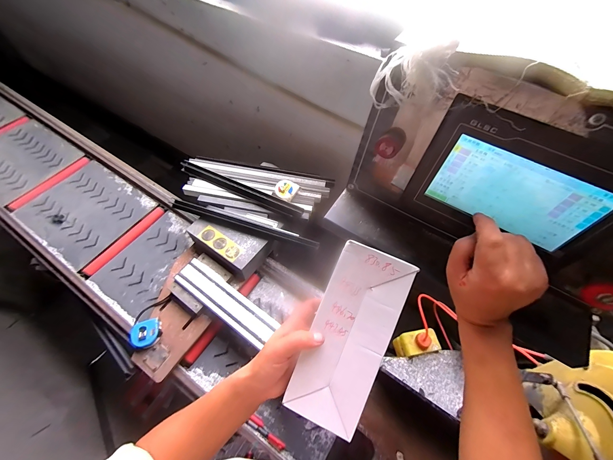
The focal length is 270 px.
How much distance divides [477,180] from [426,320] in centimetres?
55.5

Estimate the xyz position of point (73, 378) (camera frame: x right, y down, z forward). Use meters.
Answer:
(-1.112, 0.707, 1.284)

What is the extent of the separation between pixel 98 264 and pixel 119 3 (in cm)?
102.9

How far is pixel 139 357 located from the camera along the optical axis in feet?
2.27

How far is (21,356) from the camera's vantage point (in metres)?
1.33

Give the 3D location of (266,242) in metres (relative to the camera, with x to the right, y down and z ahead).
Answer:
(-0.117, 0.038, 0.793)

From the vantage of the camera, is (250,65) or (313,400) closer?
(313,400)

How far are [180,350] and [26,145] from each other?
1121 mm

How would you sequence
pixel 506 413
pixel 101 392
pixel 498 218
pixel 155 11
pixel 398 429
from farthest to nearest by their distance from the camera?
pixel 101 392 → pixel 155 11 → pixel 398 429 → pixel 498 218 → pixel 506 413

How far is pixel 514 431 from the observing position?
260 millimetres

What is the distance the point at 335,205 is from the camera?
0.41m

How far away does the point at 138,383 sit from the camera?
1286 mm

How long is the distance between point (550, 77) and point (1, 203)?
1.54 m

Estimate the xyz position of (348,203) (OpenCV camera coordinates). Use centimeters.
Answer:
(6.4, -4.0, 40.9)

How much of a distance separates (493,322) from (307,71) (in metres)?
1.04

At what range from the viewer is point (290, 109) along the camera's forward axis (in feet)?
3.65

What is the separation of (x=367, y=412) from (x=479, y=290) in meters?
0.55

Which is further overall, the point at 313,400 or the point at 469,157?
the point at 313,400

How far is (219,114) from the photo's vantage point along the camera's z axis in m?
1.24

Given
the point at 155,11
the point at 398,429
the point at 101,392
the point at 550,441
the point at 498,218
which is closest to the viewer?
the point at 498,218

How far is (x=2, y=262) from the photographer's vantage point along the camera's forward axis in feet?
4.26

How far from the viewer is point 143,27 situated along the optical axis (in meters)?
1.17

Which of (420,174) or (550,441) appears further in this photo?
(550,441)
